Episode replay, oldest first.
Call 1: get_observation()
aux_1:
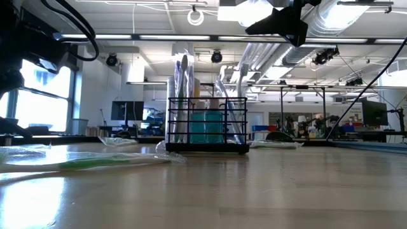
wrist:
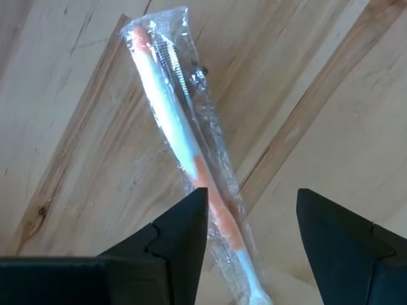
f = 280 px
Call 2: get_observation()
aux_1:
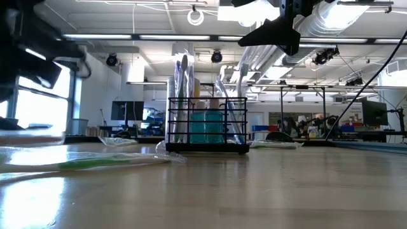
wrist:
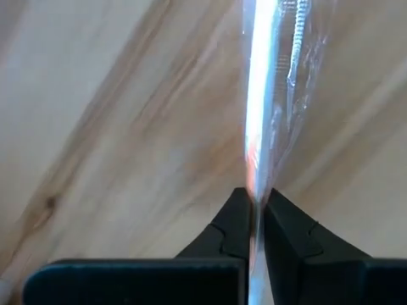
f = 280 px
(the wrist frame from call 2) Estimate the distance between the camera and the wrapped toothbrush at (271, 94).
around 3.7 inches
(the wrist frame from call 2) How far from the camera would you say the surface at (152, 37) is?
around 3.8 inches
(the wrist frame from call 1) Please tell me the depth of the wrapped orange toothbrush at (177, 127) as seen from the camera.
around 5.0 inches
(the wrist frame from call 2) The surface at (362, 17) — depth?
around 3.5 inches
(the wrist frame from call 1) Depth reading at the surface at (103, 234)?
around 6.0 inches
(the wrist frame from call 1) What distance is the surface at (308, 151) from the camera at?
around 5.4 inches
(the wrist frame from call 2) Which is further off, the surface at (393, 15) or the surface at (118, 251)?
the surface at (118, 251)
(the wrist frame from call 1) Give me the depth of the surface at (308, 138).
around 5.3 inches
